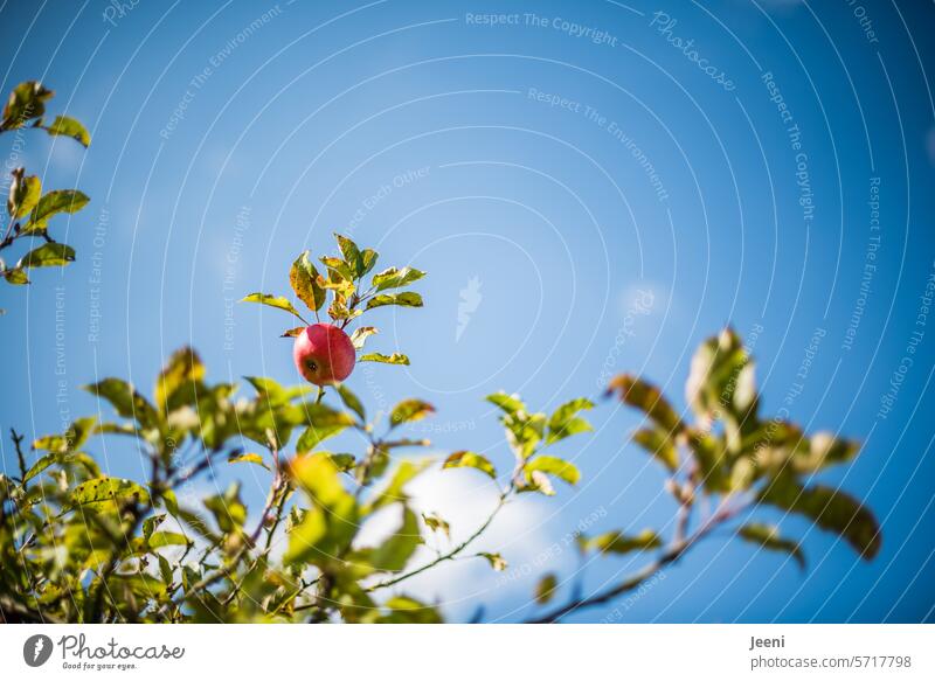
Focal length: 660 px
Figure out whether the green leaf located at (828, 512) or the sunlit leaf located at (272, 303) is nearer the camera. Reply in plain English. Of the sunlit leaf located at (272, 303) and the green leaf located at (828, 512), nearest the camera position is the green leaf.
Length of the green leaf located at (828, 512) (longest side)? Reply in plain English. The true length of the green leaf located at (828, 512), not its pixel size, is 0.084 metres.
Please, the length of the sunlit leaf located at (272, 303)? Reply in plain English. End to end, the sunlit leaf located at (272, 303) spans about 0.074 metres.
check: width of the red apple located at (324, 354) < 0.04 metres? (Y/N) N.
